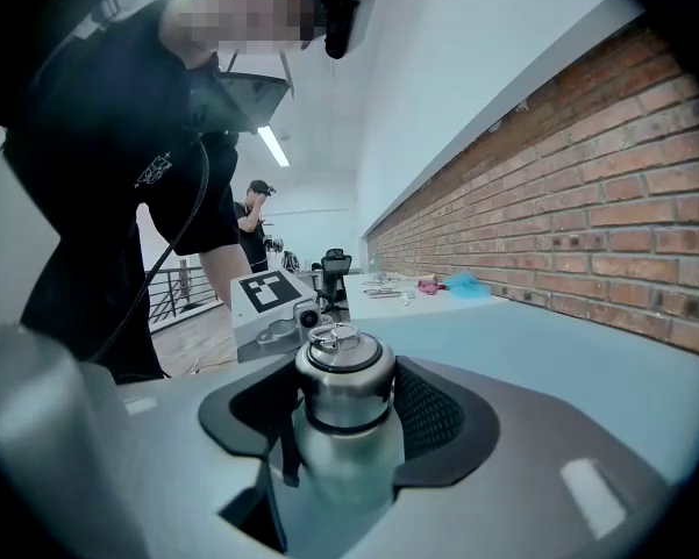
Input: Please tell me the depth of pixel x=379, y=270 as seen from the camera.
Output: 162.5 centimeters
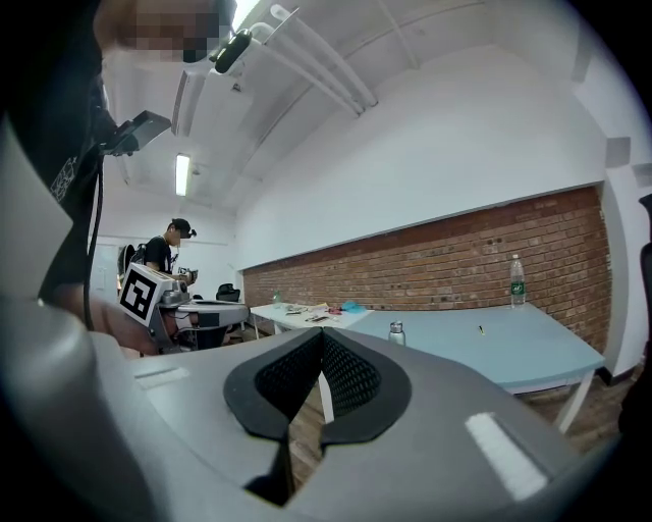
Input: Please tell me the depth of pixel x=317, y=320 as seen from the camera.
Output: 112.4 centimeters
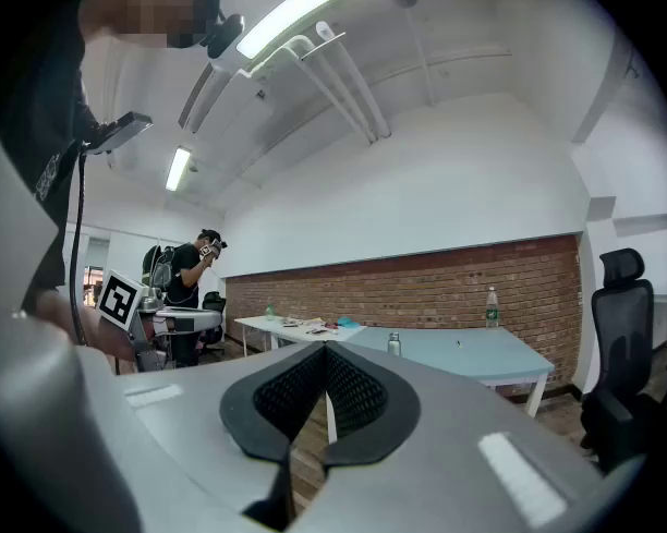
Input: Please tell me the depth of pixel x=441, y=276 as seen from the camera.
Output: 121.8 centimeters
